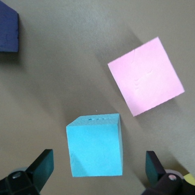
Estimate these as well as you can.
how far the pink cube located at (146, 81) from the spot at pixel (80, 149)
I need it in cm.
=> 9.9
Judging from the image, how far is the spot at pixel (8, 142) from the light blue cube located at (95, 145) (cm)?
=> 17.3
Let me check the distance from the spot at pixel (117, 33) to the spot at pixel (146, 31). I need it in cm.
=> 4.0
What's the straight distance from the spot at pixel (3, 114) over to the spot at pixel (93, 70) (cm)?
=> 16.1
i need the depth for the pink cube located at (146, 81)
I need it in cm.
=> 16.1
